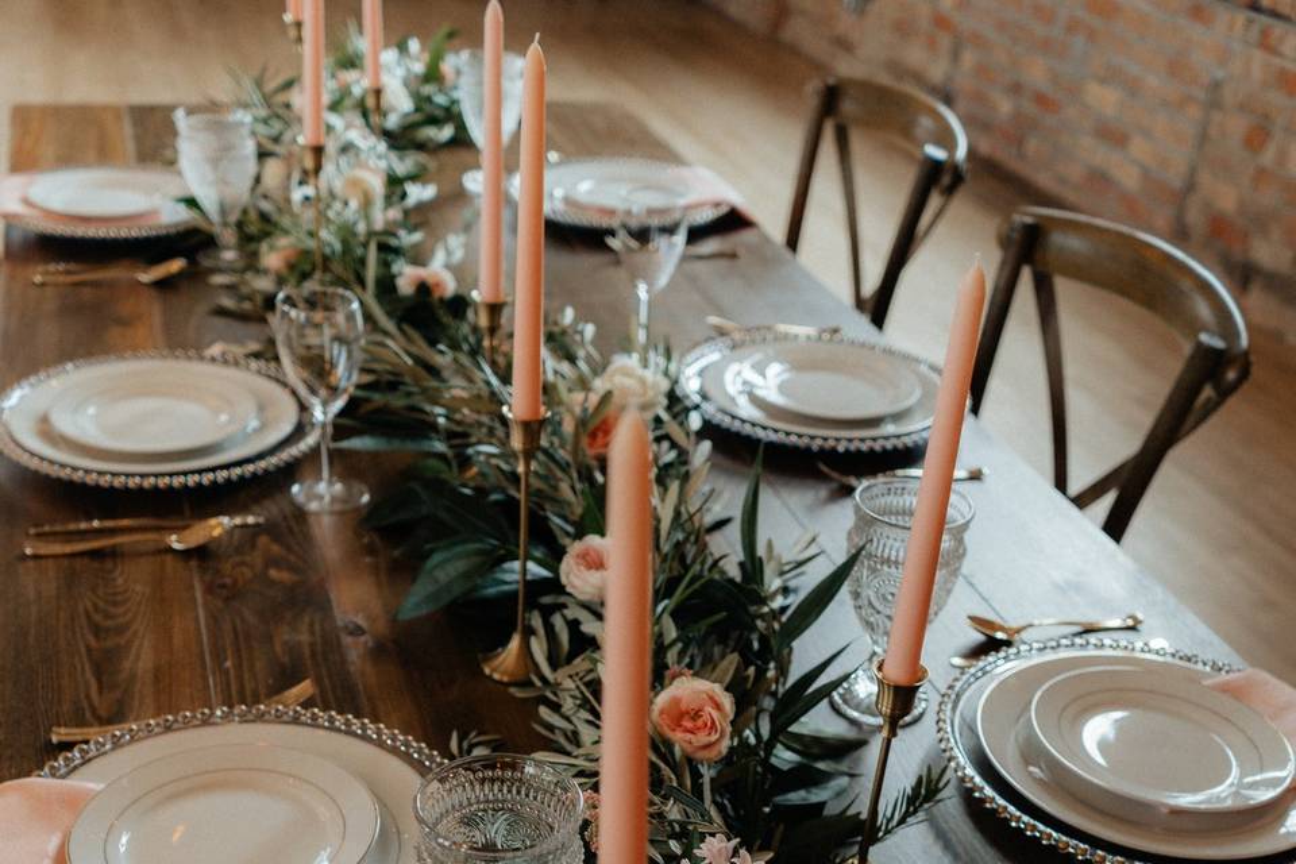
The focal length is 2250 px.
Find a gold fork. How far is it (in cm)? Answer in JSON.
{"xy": [110, 729], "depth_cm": 196.2}
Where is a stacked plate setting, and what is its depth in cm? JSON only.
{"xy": [812, 392], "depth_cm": 269.8}
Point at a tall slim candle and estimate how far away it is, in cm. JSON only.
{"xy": [934, 482], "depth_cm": 153.5}
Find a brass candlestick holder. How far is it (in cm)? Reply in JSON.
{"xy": [517, 648], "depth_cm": 207.6}
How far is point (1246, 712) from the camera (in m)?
2.014
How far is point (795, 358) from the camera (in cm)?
278.0
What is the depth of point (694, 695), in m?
1.770
